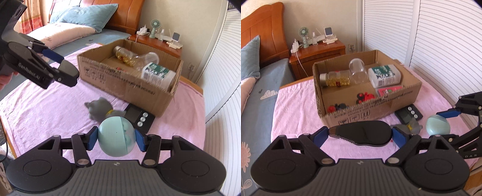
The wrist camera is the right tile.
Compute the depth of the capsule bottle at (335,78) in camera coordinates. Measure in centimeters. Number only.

31.8

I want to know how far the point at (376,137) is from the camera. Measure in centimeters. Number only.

12.8

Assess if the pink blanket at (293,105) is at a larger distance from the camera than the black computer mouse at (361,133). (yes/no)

yes

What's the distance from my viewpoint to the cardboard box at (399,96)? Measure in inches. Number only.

9.5

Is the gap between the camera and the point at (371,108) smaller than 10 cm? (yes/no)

no

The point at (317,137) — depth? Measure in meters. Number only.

0.111

